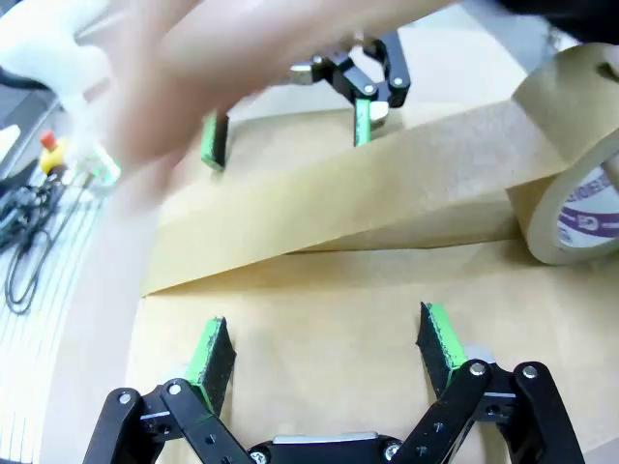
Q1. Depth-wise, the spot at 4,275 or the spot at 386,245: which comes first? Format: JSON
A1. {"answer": "spot at 386,245"}

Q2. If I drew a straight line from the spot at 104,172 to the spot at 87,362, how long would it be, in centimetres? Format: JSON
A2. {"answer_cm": 41.4}

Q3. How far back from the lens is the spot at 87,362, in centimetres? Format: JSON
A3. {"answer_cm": 27.1}

